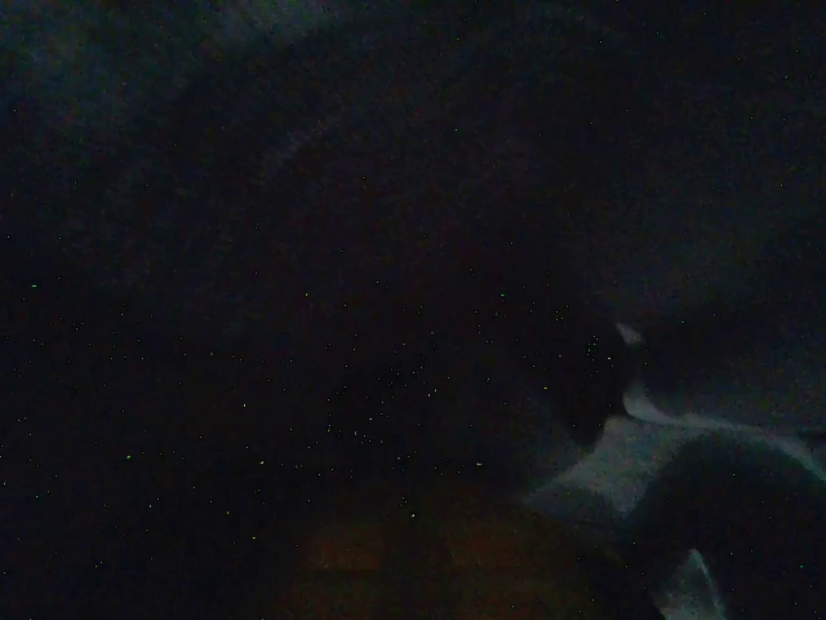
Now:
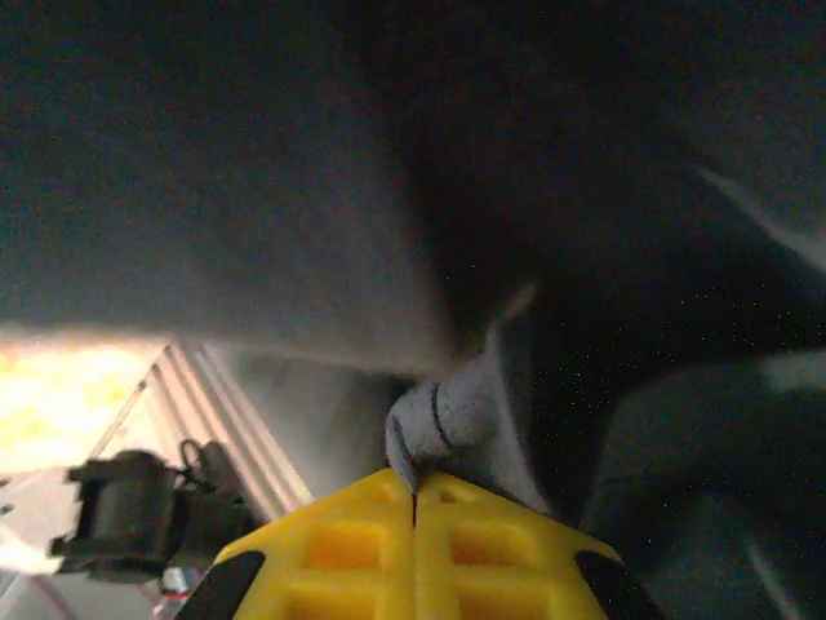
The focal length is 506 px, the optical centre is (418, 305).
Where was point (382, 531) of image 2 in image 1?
moved
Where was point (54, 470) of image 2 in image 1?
out of view
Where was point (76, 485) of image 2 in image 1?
out of view
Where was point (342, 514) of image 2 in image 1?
moved
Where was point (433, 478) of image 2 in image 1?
on the gripper
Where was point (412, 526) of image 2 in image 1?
moved
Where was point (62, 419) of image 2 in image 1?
out of view
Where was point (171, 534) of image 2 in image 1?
out of view
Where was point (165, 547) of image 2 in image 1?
out of view
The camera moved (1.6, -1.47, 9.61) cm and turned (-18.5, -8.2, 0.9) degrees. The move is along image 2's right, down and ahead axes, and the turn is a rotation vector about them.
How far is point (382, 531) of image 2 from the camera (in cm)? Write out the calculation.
Same point in image 1: it moved, so can't triangulate
Depth by eye: about 7.0 cm
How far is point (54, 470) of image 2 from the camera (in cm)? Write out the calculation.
Same point in image 1: out of view, so can't triangulate
Depth by eye: about 35.2 cm
